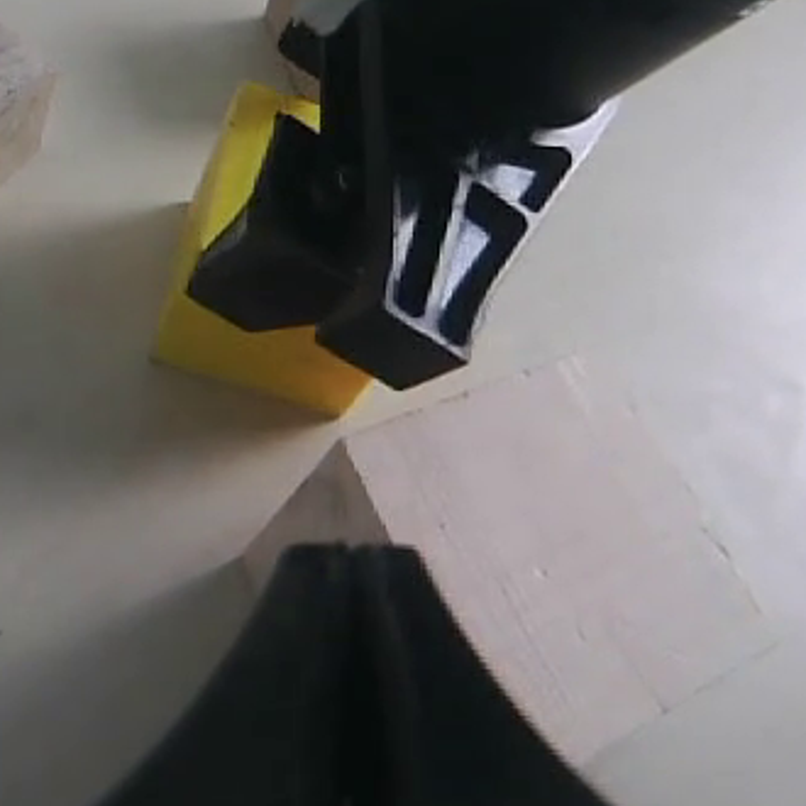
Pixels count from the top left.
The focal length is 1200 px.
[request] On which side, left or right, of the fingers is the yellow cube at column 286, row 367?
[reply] Left.
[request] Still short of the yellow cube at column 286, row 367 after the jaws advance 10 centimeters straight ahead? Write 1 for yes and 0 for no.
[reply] 1
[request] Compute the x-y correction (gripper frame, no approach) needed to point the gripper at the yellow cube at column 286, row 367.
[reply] Left 1.9 centimeters, down 5.9 centimeters.
